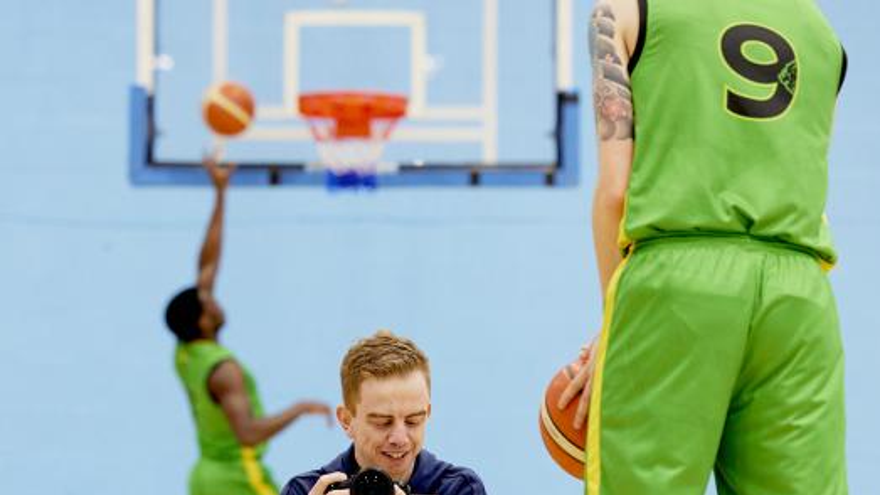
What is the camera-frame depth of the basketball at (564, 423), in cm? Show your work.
Edge pixels: (559, 370), (581, 480)
Real size across the line of sight: about 18.3 cm
Apparent size = sqrt((581 - 559)^2 + (480 - 370)^2) = 112 px
Focal length: about 3900 px
Depth = focal length * real size / apparent size = 3900 * 18.3 / 112 = 637.2 cm
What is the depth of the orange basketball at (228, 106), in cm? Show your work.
Edge pixels: (227, 80), (227, 138)
Real size across the line of sight: about 22.0 cm
Apparent size = 138 - 80 = 58 px
Depth = focal length * real size / apparent size = 3900 * 22.0 / 58 = 1479.3 cm
